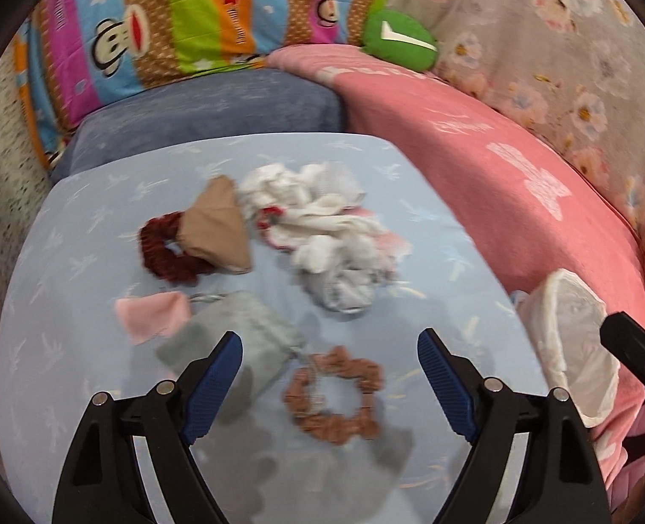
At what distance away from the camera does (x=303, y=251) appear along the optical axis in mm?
203

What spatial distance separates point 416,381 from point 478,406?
0.454 ft

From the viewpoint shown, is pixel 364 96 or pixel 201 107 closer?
pixel 201 107

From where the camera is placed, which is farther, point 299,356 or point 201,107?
point 201,107

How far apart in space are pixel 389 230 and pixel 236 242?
0.542 ft

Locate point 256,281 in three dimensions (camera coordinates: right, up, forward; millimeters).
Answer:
(-58, -17, 225)

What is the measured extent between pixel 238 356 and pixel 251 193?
0.461ft

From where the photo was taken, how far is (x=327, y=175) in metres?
0.247

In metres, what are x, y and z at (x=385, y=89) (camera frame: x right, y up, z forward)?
(0.152, 0.426, 0.529)

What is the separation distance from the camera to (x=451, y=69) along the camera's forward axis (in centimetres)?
80.5

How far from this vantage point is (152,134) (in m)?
0.391

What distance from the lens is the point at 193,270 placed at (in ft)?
0.673

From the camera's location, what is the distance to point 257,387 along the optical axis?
0.168 metres

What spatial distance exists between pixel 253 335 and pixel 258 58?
97.4 centimetres

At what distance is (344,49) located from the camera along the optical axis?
78.8 centimetres

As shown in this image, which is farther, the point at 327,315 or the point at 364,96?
the point at 364,96

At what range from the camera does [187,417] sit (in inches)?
2.44

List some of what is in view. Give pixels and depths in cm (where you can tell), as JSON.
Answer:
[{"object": "dark red scrunchie", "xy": [168, 252], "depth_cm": 20.3}, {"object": "table", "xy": [70, 281]}, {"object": "brown scrunchie", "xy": [335, 396], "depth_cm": 17.6}, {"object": "grey pouch", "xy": [260, 345], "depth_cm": 18.0}, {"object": "pink blanket", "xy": [473, 175], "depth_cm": 39.9}, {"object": "green round cushion", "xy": [399, 39]}]
